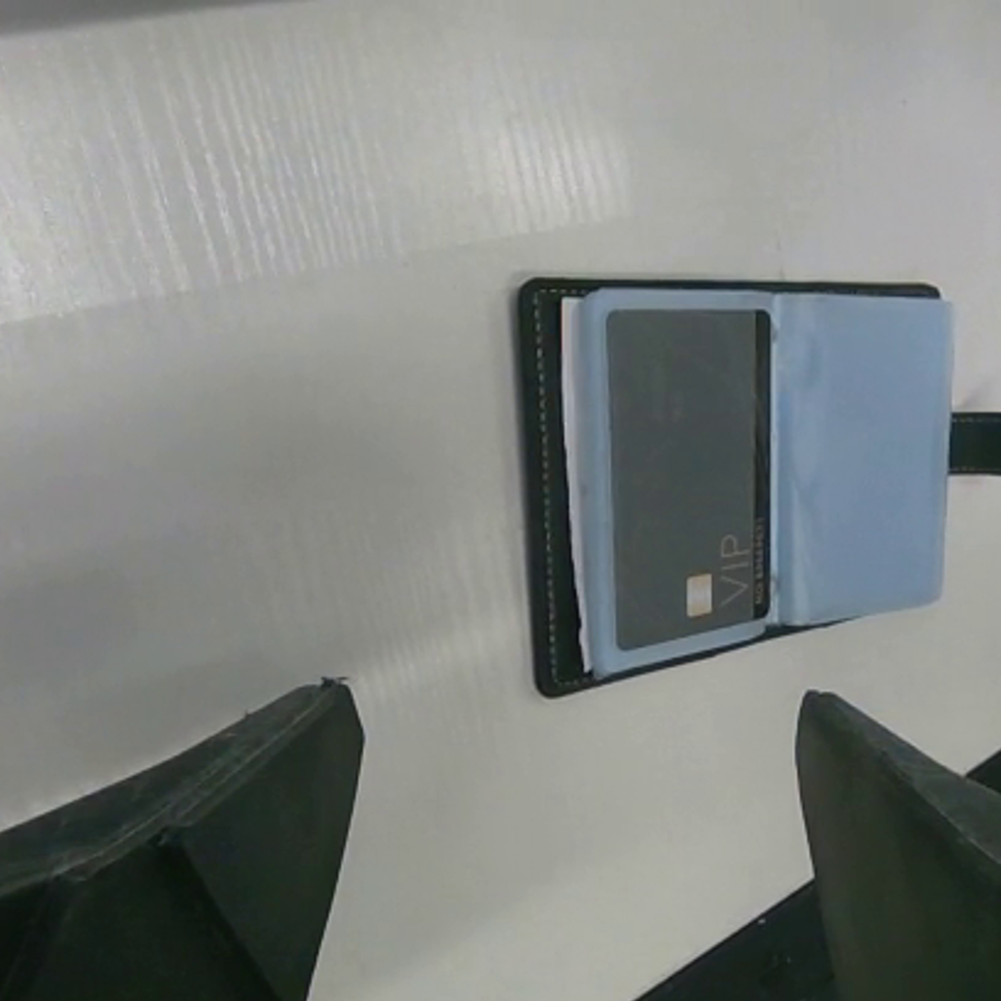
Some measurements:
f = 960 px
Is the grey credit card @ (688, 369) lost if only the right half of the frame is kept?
no
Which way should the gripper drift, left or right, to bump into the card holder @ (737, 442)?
right
